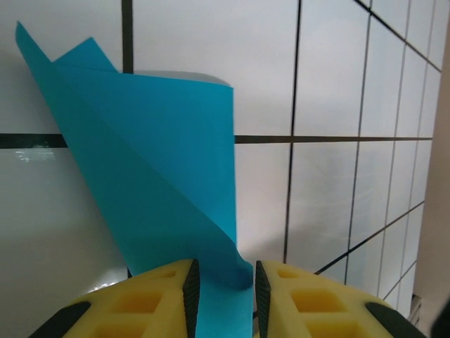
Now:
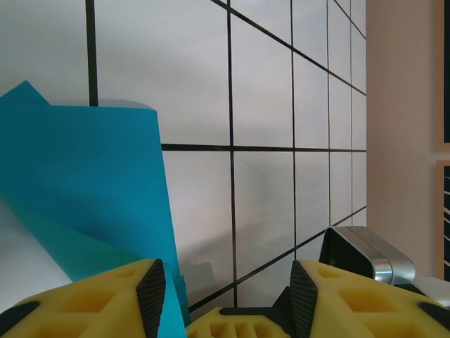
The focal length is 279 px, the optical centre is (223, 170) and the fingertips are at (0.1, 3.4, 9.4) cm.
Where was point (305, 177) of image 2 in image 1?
[366, 170]
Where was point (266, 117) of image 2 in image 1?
[333, 100]
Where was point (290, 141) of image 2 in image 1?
[355, 128]
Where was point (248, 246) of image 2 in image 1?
[300, 250]
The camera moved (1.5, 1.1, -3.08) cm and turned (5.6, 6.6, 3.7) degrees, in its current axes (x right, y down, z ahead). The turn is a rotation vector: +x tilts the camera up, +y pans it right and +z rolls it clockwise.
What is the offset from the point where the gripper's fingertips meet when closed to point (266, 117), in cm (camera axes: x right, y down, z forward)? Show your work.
Match in image 1: (333, 100)
Lens distortion: small
With the camera's turn undone = (333, 100) rotated by (-5.6, -6.6, -3.7) degrees = (292, 125)
Shift in x = 292 − 266 = 26 px
Pixels from centre = 292 − 223 = 69 px
Depth = (focal length × move right − pixels from centre × move ahead) ÷ shift = (279 × 1.5 − 69 × (-3.08)) ÷ 26 = (418.5 − (-212.52)) ÷ 26 = 631.02 ÷ 26 = 24.3 cm
Right of the camera = (x − centre x) × depth ÷ focal length = (266 − 223) × 24.3 ÷ 279 = 3.7 cm
Down from the camera = (y − centre y) × depth ÷ focal length = (117 − 170) × 24.3 ÷ 279 = -4.6 cm
From the fingertips = (right, down, depth) − fingertips = (3.7, -4.6, 24.3) − (0.1, 3.4, 9.4) = (3.6, -8.0, 14.9) cm
Between the fingers? no
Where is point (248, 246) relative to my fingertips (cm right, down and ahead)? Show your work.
Match in image 1: (300, 250)
Lens distortion: small
With the camera's turn undone = (300, 250) rotated by (-5.6, -6.6, -3.7) degrees = (274, 274)
Shift in y = 274 − 246 = 28 px
Pixels from centre = 274 − 170 = 104 px
Depth = (focal length × move down − pixels from centre × move ahead) ÷ shift = (279 × 1.1 − 104 × (-3.08)) ÷ 28 = (306.9 − (-320.32)) ÷ 28 = 627.22 ÷ 28 = 22.4 cm
Right of the camera = (x − centre x) × depth ÷ focal length = (248 − 223) × 22.4 ÷ 279 = 2.0 cm
Down from the camera = (y − centre y) × depth ÷ focal length = (246 − 170) × 22.4 ÷ 279 = 6.1 cm
From the fingertips = (right, down, depth) − fingertips = (2.0, 6.1, 22.4) − (0.1, 3.4, 9.4) = (1.9, 2.7, 13.0) cm
Between the fingers? no
